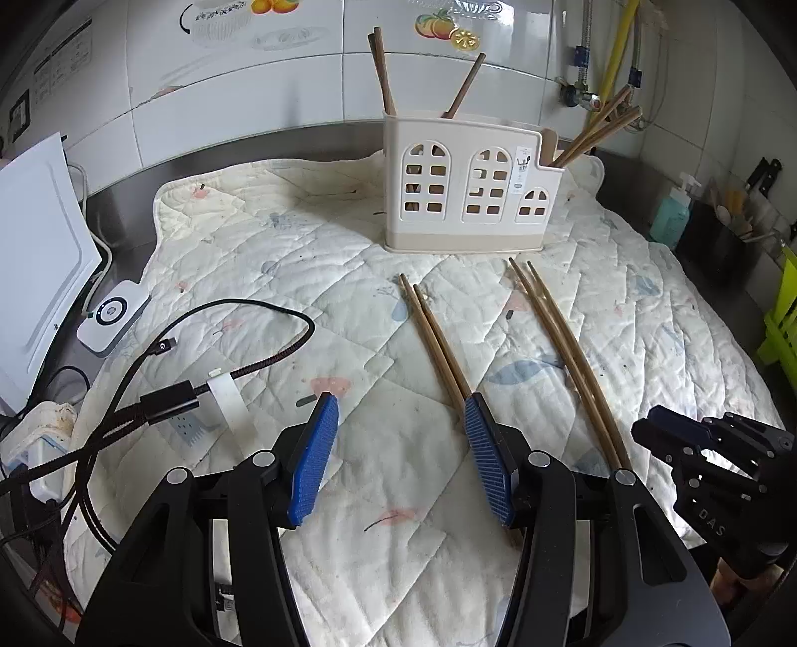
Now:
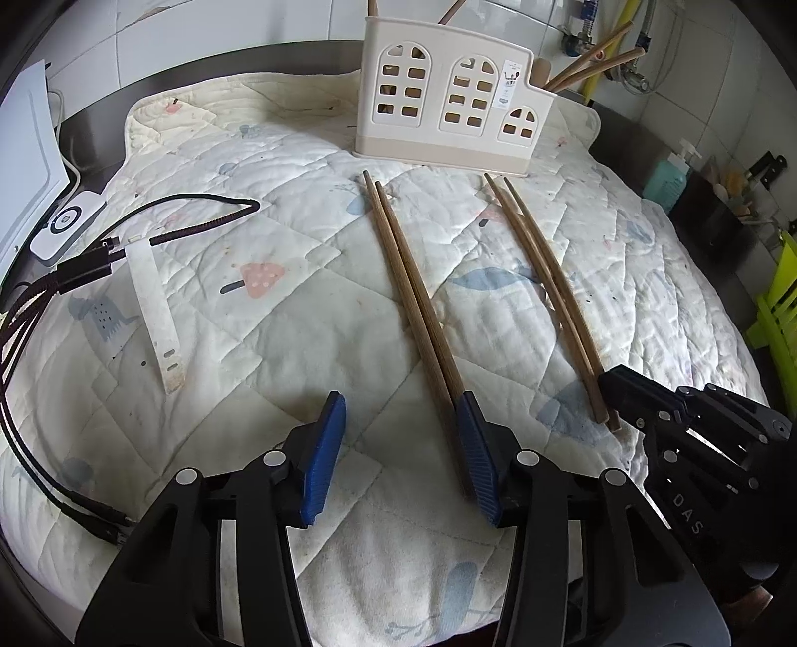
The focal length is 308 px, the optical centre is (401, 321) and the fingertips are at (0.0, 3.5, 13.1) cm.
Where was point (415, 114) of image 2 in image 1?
[439, 209]
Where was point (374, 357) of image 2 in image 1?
[434, 454]
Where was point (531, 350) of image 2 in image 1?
[554, 430]
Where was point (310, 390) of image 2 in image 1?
[387, 484]
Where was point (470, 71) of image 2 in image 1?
[486, 163]
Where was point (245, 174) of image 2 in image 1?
[290, 276]
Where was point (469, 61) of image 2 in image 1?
[485, 154]
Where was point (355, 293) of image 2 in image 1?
[413, 401]
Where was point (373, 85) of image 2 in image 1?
[399, 185]
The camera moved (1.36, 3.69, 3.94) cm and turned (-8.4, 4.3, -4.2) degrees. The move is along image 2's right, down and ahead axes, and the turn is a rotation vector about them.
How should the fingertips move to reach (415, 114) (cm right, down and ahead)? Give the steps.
In image 1: (439, 209)
Lens distortion: too large to triangulate
Estimated depth ≈ 22.9 cm
Right of the camera ≈ 1.2 cm
Down from the camera ≈ -18.5 cm
From the fingertips = (right, down, depth) - fingertips = (1.2, -18.5, 22.9) - (0.0, 3.5, 13.1) = (1.2, -22.0, 9.8) cm
Would the fingertips close on that exact spot? no
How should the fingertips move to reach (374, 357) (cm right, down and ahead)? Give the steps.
In image 1: (434, 454)
Lens distortion: too large to triangulate
Estimated depth ≈ 14.1 cm
Right of the camera = (x - centre x) * depth / focal length = (374 - 401) * 14.1 / 308 = -1.2 cm
Down from the camera = (y - centre y) * depth / focal length = (357 - 321) * 14.1 / 308 = 1.6 cm
From the fingertips = (right, down, depth) - fingertips = (-1.2, 1.6, 14.1) - (0.0, 3.5, 13.1) = (-1.2, -1.9, 1.0) cm
Would the fingertips close on that exact spot? no
